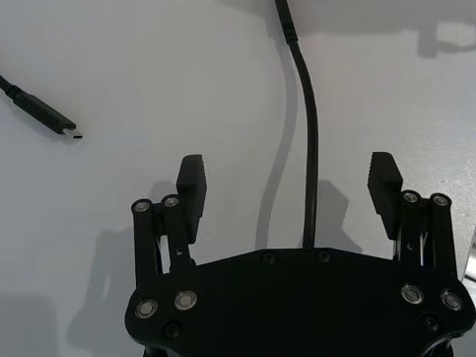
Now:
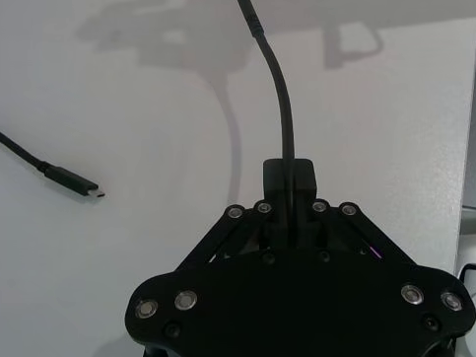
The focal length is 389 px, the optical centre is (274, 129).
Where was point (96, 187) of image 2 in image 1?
[73, 127]
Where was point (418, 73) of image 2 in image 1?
[453, 62]
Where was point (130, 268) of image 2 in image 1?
[102, 226]
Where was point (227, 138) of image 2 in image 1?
[234, 95]
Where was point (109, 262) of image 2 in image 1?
[79, 215]
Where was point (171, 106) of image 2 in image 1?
[175, 47]
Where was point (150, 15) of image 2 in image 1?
out of view
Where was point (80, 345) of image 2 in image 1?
[31, 305]
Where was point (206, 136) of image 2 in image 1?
[210, 89]
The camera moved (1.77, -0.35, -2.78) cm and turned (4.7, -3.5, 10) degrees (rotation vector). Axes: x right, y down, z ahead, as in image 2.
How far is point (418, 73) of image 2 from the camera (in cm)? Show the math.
Match in image 1: (453, 62)
Lens distortion: small
With the camera's turn undone = (453, 62) rotated by (-4.7, 3.5, -10) degrees = (468, 60)
Shift in x = 468 − 418 = 50 px
Pixels from centre = 468 − 274 = 194 px
Depth = (focal length × move right − pixels from centre × move ahead) ÷ shift = (389 × 1.77 − 194 × (-2.78)) ÷ 50 = (688.53 − (-539.32)) ÷ 50 = 1227.85 ÷ 50 = 24.6 cm
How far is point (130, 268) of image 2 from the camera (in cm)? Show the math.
Match in image 1: (102, 226)
Lens distortion: small
With the camera's turn undone = (102, 226) rotated by (-4.7, 3.5, -10) degrees = (147, 285)
Shift in x = 147 − 130 = 17 px
Pixels from centre = 147 − 274 = -127 px
Depth = (focal length × move right − pixels from centre × move ahead) ÷ shift = (389 × 1.77 − (-127) × (-2.78)) ÷ 17 = (688.53 − 353.06) ÷ 17 = 335.47 ÷ 17 = 19.7 cm
